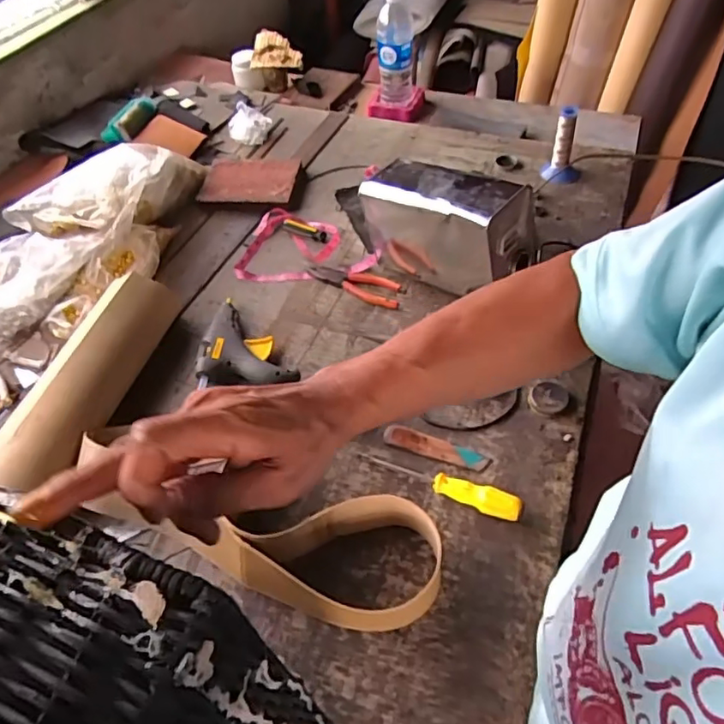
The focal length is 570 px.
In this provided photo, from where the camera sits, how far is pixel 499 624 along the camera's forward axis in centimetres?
61.1

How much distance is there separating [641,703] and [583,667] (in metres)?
0.047

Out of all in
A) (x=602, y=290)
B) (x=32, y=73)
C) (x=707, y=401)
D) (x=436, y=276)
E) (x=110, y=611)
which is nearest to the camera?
(x=110, y=611)

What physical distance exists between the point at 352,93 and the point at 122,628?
1408 mm

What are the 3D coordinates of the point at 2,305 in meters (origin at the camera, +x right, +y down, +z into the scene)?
(-0.571, -0.095, 0.895)

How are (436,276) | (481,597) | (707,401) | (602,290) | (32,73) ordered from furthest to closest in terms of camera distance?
(32,73), (436,276), (481,597), (602,290), (707,401)

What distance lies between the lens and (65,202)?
964 millimetres

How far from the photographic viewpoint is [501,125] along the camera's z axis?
124.0cm

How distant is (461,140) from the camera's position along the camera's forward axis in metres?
1.180

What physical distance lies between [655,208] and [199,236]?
1.338 m

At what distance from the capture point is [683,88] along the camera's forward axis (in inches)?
57.78

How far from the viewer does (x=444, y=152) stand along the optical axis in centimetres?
116.8

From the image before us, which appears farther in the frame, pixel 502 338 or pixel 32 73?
pixel 32 73

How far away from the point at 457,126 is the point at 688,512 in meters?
1.116

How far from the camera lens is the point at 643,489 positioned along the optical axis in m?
0.345

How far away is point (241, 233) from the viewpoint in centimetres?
104.8

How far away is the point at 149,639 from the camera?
0.220 m

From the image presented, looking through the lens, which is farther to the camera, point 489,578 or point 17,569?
point 489,578

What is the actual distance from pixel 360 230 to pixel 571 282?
0.676 m

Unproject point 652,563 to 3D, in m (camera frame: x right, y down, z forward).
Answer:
(0.153, 0.103, 0.313)

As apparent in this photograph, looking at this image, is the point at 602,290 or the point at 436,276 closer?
the point at 602,290

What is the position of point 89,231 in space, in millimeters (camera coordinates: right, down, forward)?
(-450, -220, 921)

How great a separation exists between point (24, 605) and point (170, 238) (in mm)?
897
